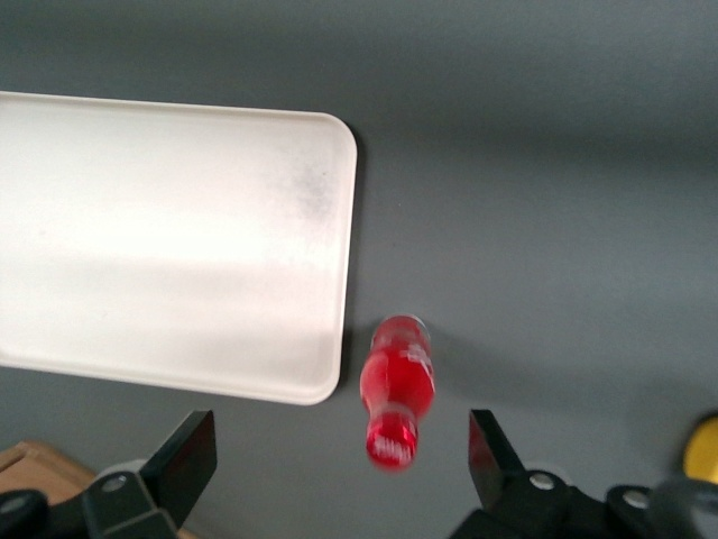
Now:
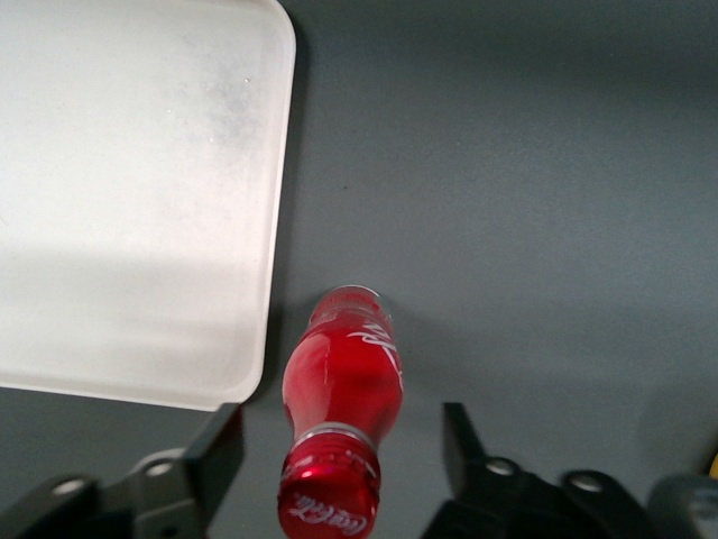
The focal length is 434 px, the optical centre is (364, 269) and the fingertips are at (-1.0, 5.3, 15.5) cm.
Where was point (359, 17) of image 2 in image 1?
[400, 125]
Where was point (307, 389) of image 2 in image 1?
[375, 387]
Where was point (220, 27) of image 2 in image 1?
[304, 139]
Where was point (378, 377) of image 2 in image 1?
[418, 381]
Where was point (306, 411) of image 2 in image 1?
[375, 400]
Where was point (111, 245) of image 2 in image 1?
[233, 288]
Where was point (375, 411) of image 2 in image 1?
[415, 401]
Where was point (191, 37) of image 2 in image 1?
[285, 147]
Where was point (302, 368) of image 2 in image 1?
[371, 374]
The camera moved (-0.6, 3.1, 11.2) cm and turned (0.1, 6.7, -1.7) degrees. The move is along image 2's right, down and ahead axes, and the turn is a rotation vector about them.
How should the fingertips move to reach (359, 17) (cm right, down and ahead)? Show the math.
Same point in image 1: (400, 125)
Lens distortion: small
Without the rotation = (400, 125) rotated by (-0.1, -6.7, 1.7) degrees = (353, 127)
Shift in y = 127 - 17 = 110 px
Pixels from centre = 127 - 269 = -142 px
Depth = (focal length · move down - pixels from centre · move ahead) / shift = (434 · 3.1 - (-142) · 11.2) / 110 = (1345.4 - (-1590.4)) / 110 = 2935.8 / 110 = 26.7 cm
Right of the camera ≈ -0.3 cm
Down from the camera ≈ -15.7 cm
Offset = (right, down, depth) - fingertips = (-0.3, -15.7, 26.7) - (-1.0, 5.3, 15.5) = (0.7, -21.0, 11.2) cm
Between the fingers? no
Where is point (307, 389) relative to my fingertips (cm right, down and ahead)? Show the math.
Same point in image 1: (375, 387)
Lens distortion: small, but there's too little parallax to triangulate reliably
Depth ≈ 15.6 cm
Right of the camera = (x - centre x) · depth / focal length = (307 - 364) · 15.6 / 434 = -2.0 cm
Down from the camera = (y - centre y) · depth / focal length = (389 - 269) · 15.6 / 434 = 4.3 cm
Offset = (right, down, depth) - fingertips = (-2.0, 4.3, 15.6) - (-1.0, 5.3, 15.5) = (-1.0, -1.0, 0.1) cm
Between the fingers? maybe
